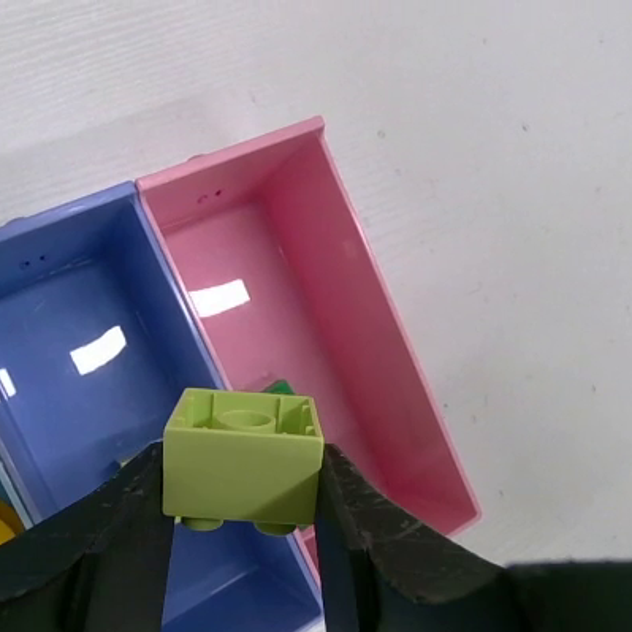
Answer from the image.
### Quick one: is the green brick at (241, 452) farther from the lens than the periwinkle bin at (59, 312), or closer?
closer

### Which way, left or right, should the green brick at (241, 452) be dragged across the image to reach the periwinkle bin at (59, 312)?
left

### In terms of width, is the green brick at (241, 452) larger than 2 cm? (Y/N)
Y.

